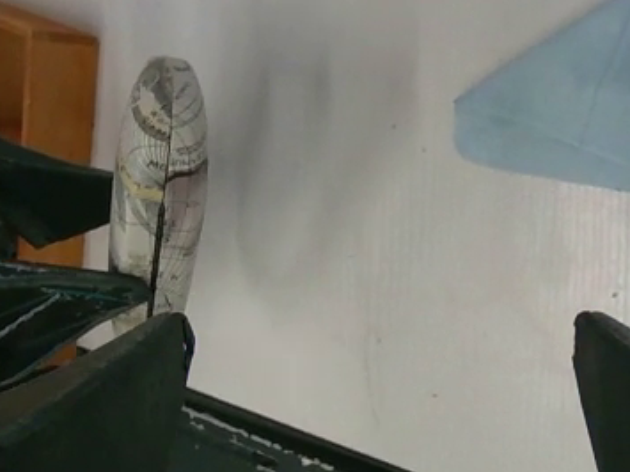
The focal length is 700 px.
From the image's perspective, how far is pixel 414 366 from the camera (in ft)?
1.10

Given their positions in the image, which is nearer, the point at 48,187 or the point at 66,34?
the point at 48,187

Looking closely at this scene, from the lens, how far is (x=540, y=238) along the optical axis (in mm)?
279

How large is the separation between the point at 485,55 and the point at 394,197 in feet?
0.26

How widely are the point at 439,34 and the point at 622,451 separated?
0.23m

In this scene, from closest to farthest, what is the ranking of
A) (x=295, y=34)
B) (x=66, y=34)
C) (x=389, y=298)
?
1. (x=389, y=298)
2. (x=295, y=34)
3. (x=66, y=34)

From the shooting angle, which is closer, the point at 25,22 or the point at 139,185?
the point at 139,185

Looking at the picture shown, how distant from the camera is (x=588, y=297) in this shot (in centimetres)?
26.7

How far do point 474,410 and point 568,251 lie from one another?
9.0cm

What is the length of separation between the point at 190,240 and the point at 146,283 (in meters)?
0.03

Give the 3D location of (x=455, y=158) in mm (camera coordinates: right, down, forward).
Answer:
(63, -34, 305)

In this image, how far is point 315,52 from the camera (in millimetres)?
358

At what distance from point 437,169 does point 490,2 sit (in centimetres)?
7.5

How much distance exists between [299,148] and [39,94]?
0.22 metres

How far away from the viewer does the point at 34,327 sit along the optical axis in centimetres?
31.5

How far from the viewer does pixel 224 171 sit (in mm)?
422

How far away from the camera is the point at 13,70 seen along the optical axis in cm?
58.8

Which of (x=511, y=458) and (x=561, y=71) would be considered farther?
(x=511, y=458)

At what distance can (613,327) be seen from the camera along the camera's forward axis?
125 millimetres

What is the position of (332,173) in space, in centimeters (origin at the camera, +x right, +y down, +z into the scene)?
(1.0, -3.2, 35.9)

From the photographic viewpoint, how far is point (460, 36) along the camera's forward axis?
295 millimetres

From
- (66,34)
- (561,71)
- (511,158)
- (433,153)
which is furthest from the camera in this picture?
(66,34)

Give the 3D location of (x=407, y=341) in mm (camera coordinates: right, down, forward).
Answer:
(46, 52, 336)
